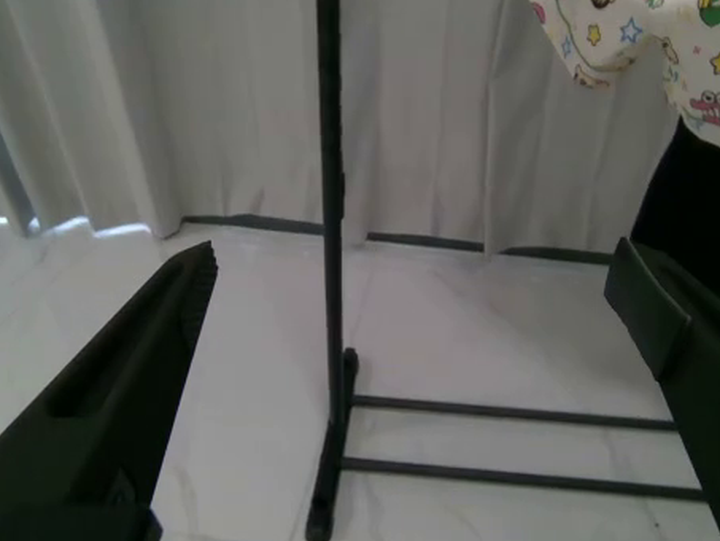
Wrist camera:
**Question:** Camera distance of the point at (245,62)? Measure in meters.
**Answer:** 1.306

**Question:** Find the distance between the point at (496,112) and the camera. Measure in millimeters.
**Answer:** 1243

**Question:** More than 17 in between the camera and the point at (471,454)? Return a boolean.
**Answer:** True

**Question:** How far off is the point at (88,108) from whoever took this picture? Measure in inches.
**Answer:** 51.9

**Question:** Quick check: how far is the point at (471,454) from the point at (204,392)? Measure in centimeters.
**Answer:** 52.7

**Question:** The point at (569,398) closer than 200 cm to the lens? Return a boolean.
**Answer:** True

